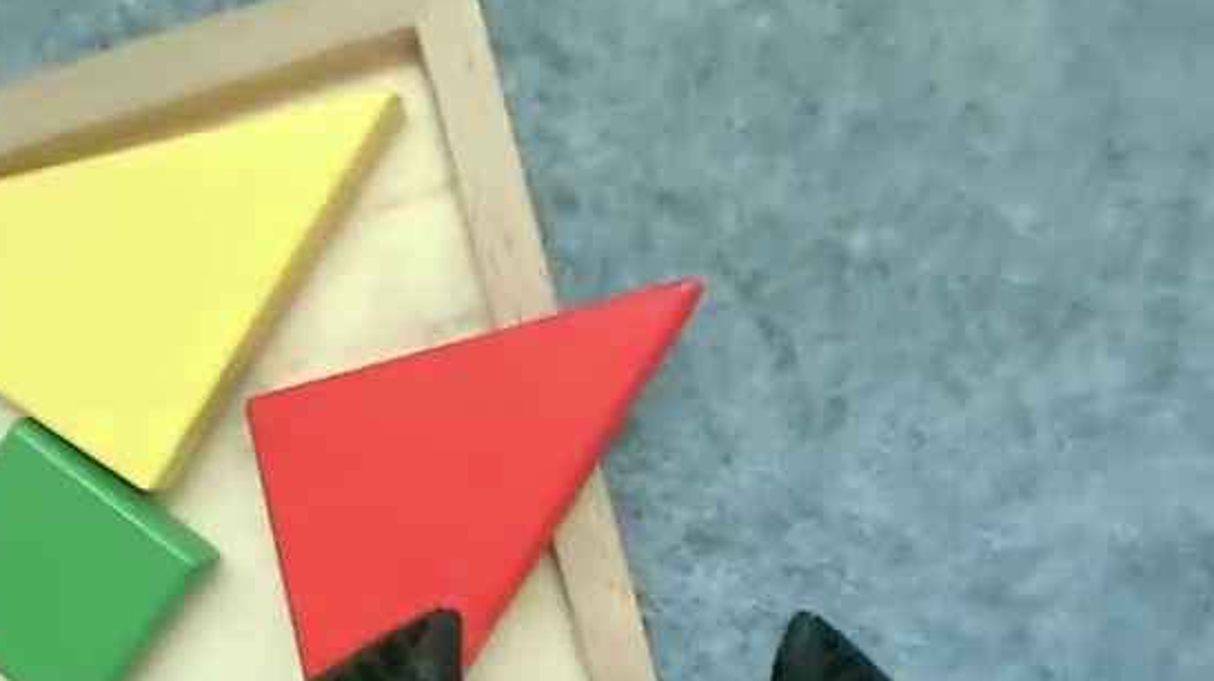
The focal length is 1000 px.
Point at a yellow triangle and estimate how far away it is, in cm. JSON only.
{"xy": [107, 287], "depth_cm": 14.5}
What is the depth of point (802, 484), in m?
0.15
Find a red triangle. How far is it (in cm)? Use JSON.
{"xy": [422, 473], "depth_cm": 14.4}
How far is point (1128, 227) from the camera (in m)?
0.14
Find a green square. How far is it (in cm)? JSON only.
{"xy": [56, 568], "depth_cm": 15.1}
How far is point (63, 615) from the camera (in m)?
0.15
